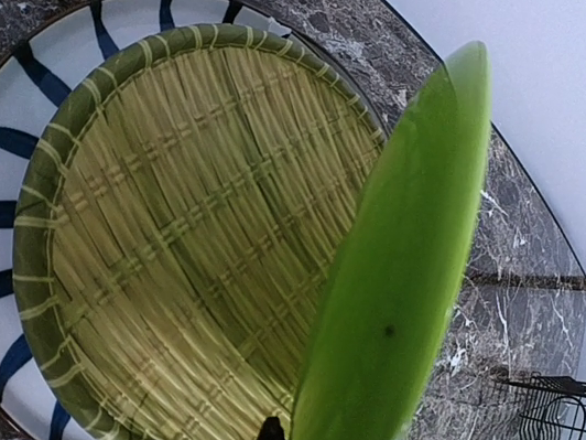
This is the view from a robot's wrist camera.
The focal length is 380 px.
[request] Estimate, in the real 3D scene, the distance from the point at <566, 364> to the point at <584, 224>. Answer in a sentence.
[reply] The vector from the point at <566, 364> to the point at <584, 224> has a length of 28.6 centimeters.
[request] Guess how far the point at <584, 224> is from the lens. Answer in a sentence.
[reply] The range from the camera to the point at <584, 224> is 54.1 centimeters.
[request] Is the point at <306, 1> more distant from the camera than 40 centimeters?
[reply] No.
